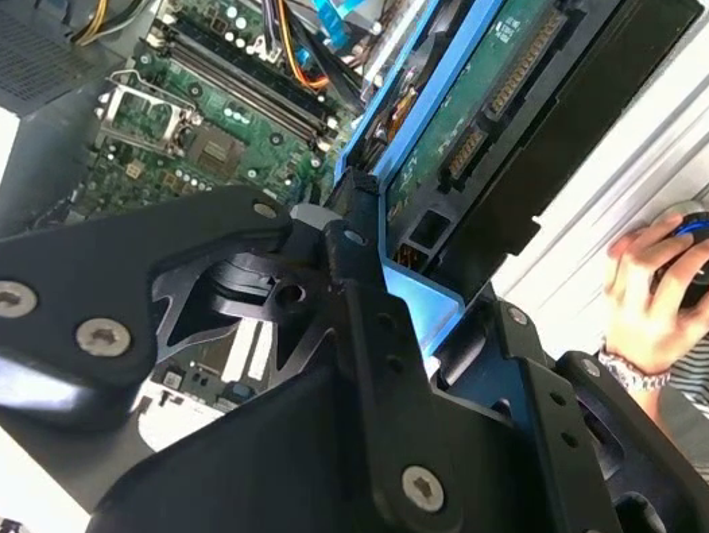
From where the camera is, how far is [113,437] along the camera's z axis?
67 mm

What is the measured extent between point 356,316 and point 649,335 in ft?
1.622

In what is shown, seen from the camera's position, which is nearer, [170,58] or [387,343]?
[387,343]

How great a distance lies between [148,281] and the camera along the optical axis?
80 mm

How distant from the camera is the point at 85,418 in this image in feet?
0.212

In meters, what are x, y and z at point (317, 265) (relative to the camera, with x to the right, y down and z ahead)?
(-0.008, 0.000, 0.116)

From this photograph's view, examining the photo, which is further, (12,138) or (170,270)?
(12,138)

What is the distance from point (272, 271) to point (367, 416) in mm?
47

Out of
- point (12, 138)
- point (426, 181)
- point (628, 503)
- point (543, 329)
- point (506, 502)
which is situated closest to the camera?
point (506, 502)

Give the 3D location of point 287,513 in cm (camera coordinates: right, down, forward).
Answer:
(-0.8, 2.8, 6.2)

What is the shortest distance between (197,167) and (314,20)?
0.573ft

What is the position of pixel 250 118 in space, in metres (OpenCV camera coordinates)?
(-0.086, -0.123, 0.444)

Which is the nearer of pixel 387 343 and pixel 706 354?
pixel 387 343

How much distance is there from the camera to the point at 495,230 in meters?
0.122

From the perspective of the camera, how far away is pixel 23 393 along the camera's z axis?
62mm

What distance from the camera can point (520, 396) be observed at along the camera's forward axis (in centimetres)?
9.4

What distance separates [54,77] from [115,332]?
1.180 feet

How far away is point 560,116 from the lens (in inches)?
4.25

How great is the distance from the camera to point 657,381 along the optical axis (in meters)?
0.529

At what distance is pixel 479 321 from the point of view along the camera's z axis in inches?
5.04

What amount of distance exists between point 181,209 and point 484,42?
3.23 inches

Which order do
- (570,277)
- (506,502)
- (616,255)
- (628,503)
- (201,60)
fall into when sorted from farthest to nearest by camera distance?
(570,277)
(616,255)
(201,60)
(628,503)
(506,502)
